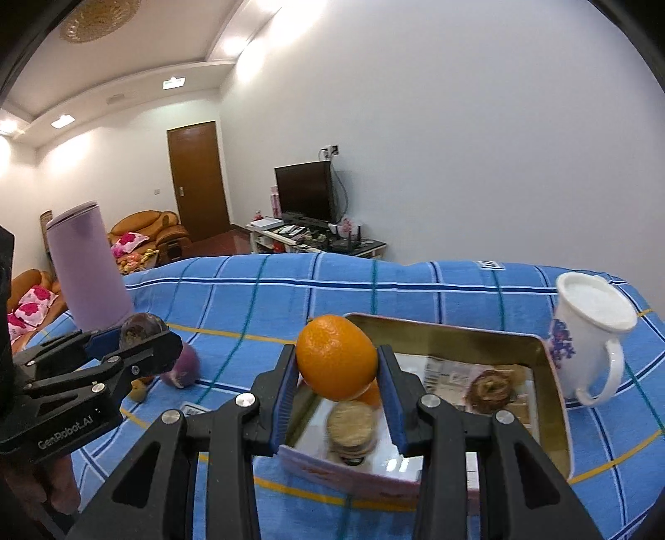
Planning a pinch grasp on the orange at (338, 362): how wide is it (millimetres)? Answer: 39 mm
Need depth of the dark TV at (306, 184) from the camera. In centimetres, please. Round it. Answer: 181 cm
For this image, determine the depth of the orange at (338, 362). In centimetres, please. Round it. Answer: 10 cm
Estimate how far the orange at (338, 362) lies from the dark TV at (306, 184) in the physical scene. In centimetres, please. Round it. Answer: 190 cm
